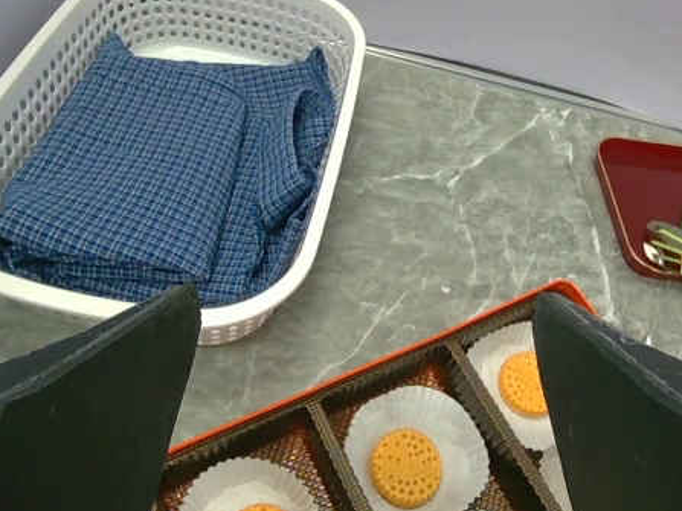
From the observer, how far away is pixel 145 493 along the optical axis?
0.124 metres

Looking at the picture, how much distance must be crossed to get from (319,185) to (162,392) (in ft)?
0.999

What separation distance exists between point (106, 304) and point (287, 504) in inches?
6.31

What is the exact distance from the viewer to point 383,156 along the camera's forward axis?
1.833ft

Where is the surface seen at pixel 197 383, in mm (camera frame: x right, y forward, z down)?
(-97, 417, 87)

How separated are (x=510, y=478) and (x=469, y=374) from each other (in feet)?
0.228

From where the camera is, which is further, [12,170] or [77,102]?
[77,102]

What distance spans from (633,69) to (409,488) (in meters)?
0.510

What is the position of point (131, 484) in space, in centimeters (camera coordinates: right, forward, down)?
(-3.9, 11.8, 4.3)

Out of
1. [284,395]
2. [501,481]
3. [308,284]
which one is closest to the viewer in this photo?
[501,481]

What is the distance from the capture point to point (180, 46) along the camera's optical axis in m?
0.586

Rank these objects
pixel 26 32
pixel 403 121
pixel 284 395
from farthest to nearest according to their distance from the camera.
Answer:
pixel 403 121 > pixel 26 32 > pixel 284 395

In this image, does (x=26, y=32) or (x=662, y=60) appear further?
(x=662, y=60)

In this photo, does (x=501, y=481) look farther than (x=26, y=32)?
No

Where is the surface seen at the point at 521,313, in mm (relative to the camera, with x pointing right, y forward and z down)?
(134, 437, 43)

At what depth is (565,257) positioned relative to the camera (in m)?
0.521

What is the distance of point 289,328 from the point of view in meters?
0.449

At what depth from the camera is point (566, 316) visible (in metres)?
0.120

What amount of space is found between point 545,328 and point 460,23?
56.4 cm

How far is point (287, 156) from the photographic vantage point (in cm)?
43.9

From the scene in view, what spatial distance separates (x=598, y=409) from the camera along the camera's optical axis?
0.324 ft

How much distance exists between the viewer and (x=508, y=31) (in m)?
0.620

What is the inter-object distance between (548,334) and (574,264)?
16.51 inches
